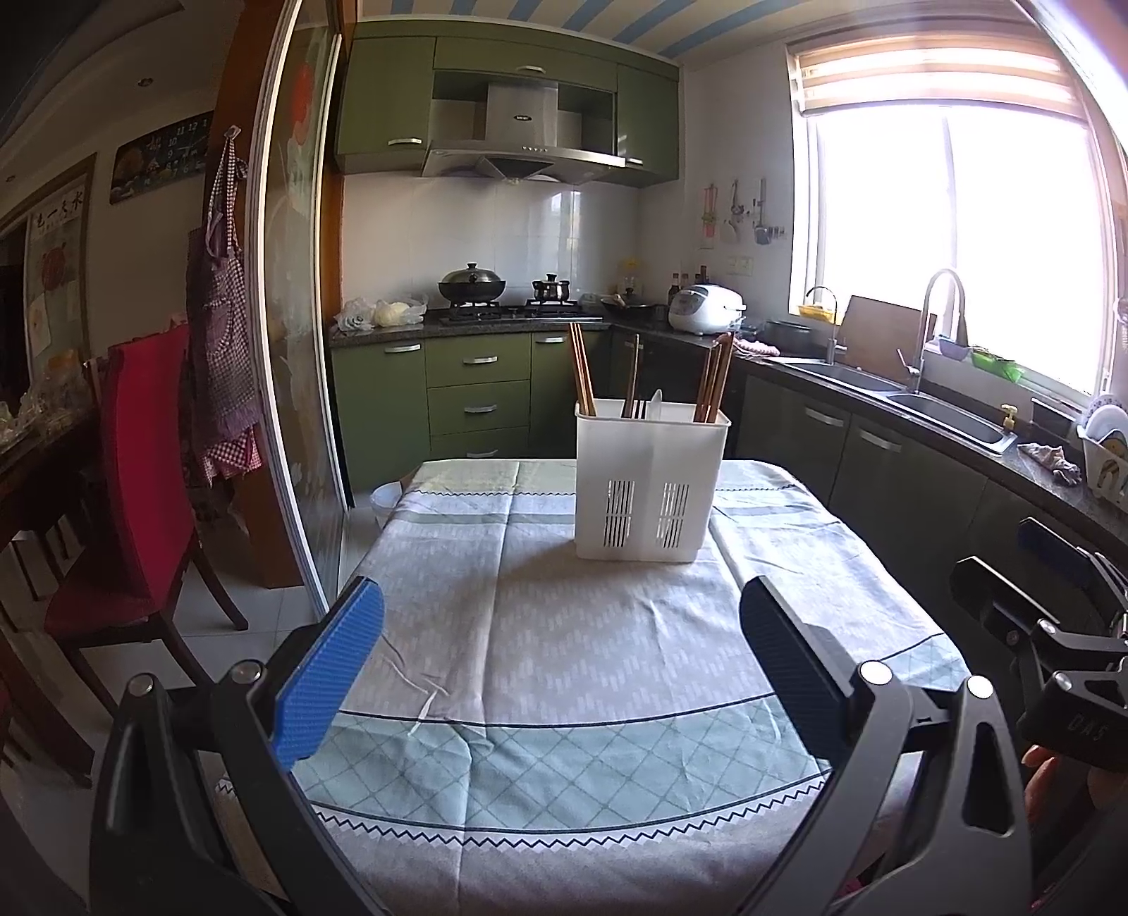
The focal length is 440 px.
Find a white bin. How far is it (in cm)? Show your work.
Pixel: (644, 475)
Edges: (576, 478), (716, 483)
Size in pixels = sqrt((716 - 576)^2 + (483 - 478)^2) = 140 px
Actual size: about 13.6 cm
Depth = focal length * actual size / size in pixels = 440 * 13.6 / 140 = 42.7 cm
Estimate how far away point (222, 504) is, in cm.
158.5
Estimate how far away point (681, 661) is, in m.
0.322
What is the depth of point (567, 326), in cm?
190.2
